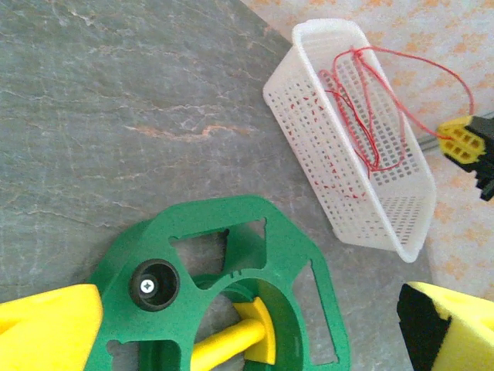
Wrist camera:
For the white basket at (381, 212), the stationary target, which direction must the green plastic spool be moved horizontally in the image?
Answer: right
Is the green plastic spool down or up from the white basket at (381, 212) as it appears in the image?
Answer: down
